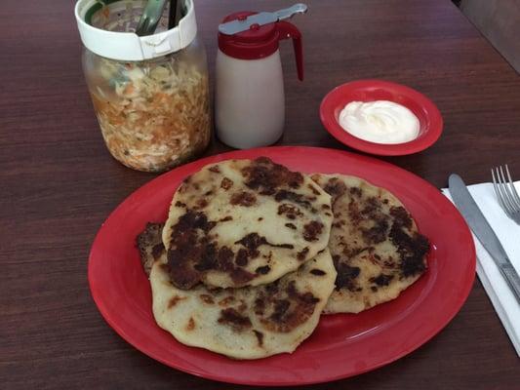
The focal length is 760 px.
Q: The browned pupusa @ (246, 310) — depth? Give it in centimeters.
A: roughly 57 centimeters
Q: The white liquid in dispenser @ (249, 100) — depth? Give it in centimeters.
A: roughly 70 centimeters
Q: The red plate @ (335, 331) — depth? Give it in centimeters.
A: roughly 58 centimeters
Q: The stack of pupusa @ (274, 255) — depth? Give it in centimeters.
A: roughly 58 centimeters
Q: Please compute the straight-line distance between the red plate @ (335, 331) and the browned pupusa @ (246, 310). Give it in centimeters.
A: roughly 7 centimeters
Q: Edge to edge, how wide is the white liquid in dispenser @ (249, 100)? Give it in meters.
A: roughly 0.06 meters
